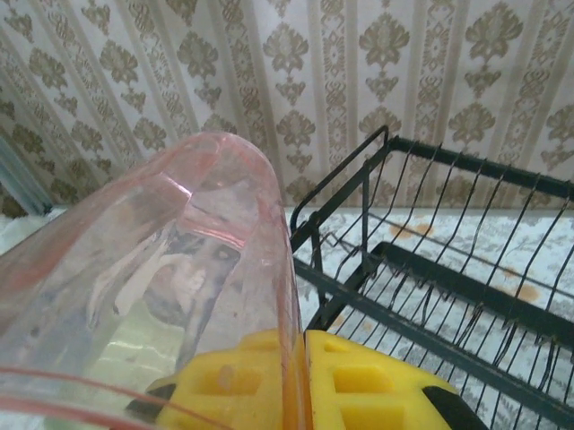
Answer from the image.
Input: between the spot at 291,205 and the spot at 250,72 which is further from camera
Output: The spot at 291,205 is the more distant one.
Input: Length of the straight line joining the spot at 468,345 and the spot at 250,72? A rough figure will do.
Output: Roughly 20 inches.
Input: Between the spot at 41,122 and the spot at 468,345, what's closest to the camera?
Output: The spot at 468,345 is closest.
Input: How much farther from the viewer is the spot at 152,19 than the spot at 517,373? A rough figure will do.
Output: 4 inches more distance.
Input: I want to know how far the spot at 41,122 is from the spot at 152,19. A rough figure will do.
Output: roughly 14 inches
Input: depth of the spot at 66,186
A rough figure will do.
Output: It's roughly 32 inches from the lens.
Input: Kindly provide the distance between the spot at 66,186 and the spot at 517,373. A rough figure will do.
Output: 36 inches or so.
